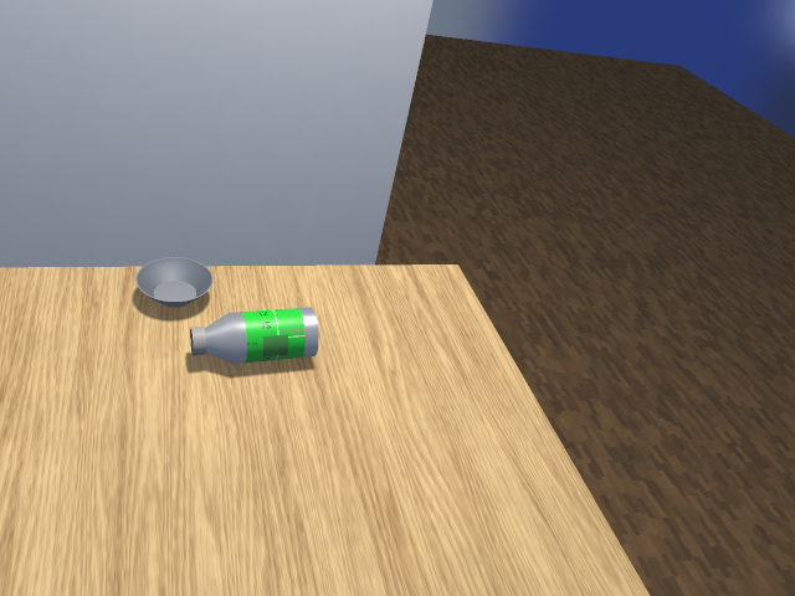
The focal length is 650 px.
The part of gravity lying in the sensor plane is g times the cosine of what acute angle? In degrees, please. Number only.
37
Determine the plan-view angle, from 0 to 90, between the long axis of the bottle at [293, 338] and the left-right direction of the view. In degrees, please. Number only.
20
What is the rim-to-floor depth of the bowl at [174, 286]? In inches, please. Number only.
0.8
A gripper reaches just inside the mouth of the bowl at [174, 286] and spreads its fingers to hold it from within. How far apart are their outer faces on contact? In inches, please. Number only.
3.2
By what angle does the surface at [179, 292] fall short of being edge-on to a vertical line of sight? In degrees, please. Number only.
90
